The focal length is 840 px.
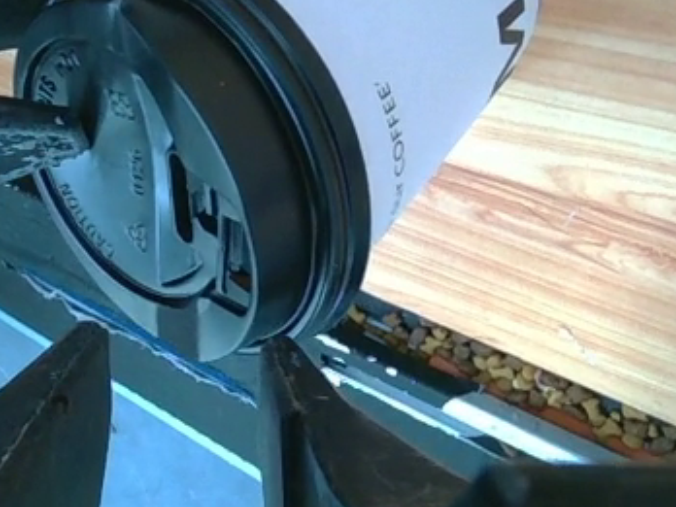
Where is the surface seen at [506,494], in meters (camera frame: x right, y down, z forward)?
(0.007, 0.010, 0.035)

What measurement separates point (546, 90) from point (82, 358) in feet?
0.542

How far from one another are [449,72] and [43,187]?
0.095 metres

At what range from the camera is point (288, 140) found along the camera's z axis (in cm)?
14.0

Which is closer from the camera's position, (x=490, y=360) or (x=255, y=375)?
(x=490, y=360)

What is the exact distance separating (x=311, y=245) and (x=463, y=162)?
0.436 ft

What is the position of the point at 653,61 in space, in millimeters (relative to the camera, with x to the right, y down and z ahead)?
(77, -48, 220)

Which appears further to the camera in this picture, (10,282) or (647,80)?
(10,282)

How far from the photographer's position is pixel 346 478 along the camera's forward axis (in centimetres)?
8.1

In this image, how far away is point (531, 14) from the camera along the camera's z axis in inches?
8.58

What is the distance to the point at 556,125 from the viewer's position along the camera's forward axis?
24.4cm

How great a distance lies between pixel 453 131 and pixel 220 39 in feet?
0.206

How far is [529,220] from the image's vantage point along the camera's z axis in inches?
10.52

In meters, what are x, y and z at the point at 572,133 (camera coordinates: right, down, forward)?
(0.064, -0.034, 0.243)

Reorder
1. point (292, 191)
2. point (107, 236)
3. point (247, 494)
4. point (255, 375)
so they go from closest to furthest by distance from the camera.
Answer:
point (292, 191)
point (107, 236)
point (255, 375)
point (247, 494)

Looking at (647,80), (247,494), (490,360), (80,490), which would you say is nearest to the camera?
(80,490)

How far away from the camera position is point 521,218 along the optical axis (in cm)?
26.8

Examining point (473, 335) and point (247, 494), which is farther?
point (247, 494)

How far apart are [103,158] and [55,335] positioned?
1.209 feet

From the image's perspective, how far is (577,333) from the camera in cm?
28.0

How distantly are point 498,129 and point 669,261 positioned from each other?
6.0cm

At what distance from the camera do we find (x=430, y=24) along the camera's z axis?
17.1 centimetres

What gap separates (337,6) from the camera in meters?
0.151
